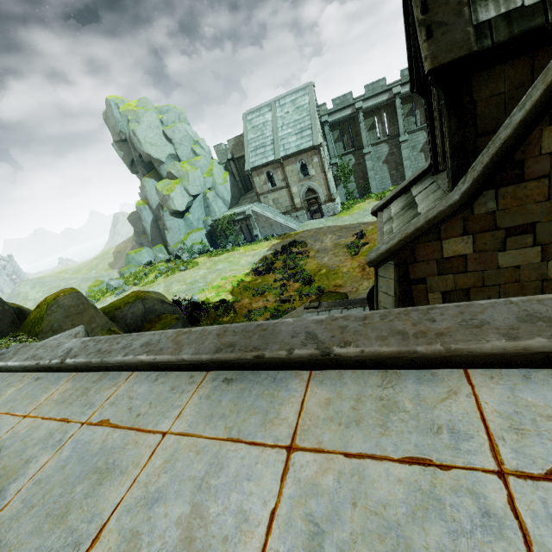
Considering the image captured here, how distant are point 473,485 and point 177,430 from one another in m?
2.34

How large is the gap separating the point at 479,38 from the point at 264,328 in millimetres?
6130

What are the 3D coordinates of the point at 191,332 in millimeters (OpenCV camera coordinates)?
(-1159, 778, 3803)

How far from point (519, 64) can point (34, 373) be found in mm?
10208

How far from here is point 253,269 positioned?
23.2 metres

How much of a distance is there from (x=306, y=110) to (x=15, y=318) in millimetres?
29600

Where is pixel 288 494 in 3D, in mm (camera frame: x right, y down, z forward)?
(83, 1445, 1824)

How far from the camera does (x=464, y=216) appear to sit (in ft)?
18.3

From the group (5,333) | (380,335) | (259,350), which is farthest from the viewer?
(5,333)

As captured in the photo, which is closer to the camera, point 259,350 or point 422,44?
point 259,350

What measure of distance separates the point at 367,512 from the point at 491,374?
1.36 m

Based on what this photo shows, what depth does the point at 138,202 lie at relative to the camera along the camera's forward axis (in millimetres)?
38250

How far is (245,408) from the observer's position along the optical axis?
2.60m

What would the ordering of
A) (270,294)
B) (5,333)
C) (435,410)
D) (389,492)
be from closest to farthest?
(389,492) → (435,410) → (5,333) → (270,294)

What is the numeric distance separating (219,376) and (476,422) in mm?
2373

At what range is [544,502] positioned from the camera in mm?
1404

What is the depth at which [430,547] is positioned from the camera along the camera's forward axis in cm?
140

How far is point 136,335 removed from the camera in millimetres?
4305

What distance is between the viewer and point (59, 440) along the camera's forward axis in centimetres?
307

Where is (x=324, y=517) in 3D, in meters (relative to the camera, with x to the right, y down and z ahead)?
(0.29, 1.44, 1.65)

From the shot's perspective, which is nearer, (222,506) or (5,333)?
(222,506)

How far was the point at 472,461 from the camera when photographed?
1.65 m
